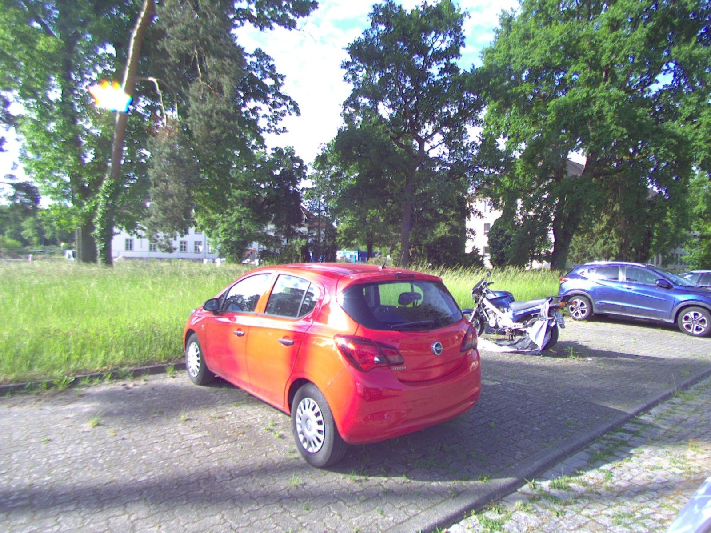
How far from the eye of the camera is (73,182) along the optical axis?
23.9 metres

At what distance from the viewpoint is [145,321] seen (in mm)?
6905

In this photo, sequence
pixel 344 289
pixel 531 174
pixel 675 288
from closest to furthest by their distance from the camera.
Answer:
1. pixel 344 289
2. pixel 675 288
3. pixel 531 174

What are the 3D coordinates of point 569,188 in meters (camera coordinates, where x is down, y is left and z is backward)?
(-4.98, -14.33, -29.03)

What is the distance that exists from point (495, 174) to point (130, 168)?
70.6 feet

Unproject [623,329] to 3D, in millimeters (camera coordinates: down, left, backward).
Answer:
(1418, -6218, -10103)

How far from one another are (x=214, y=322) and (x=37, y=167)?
24.4 metres

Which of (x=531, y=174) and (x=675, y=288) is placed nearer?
(x=675, y=288)

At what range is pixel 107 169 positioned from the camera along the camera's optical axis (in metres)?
21.7

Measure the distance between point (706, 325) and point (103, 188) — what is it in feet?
78.0

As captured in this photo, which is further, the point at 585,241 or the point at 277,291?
the point at 585,241

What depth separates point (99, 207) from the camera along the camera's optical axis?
2191 centimetres

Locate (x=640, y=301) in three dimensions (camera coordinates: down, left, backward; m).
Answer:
(0.83, -6.98, -10.63)

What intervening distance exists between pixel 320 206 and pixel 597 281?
41773mm

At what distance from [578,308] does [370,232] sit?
14817mm

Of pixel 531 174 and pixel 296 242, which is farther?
pixel 296 242

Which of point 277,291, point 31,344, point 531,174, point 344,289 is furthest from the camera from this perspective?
point 531,174

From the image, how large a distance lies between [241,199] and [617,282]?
46999mm

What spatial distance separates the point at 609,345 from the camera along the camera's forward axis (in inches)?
323

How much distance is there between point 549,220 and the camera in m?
29.2

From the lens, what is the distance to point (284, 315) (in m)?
3.93

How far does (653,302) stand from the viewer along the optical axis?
10407mm

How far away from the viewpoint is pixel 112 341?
593 centimetres
